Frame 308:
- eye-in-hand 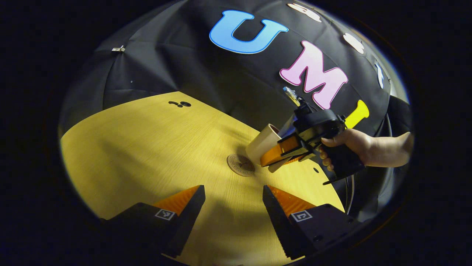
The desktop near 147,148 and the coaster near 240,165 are 25.4 centimeters apart.
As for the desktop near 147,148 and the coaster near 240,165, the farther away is the coaster.
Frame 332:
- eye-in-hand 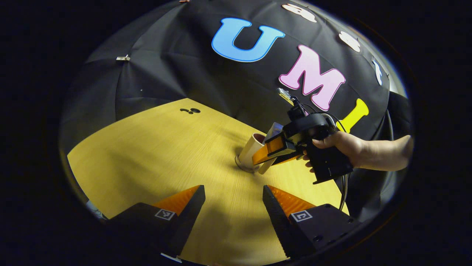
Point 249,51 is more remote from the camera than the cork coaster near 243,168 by 7.2 centimeters.
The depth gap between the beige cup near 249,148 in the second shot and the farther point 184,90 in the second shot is 27.4 centimeters.
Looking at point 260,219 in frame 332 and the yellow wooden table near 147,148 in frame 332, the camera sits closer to point 260,219 in frame 332.
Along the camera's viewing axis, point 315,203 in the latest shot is 29.8 centimeters out.
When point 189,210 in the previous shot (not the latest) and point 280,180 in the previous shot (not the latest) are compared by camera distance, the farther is point 280,180 in the previous shot (not the latest).
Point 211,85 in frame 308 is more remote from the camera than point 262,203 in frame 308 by 30.9 centimeters.
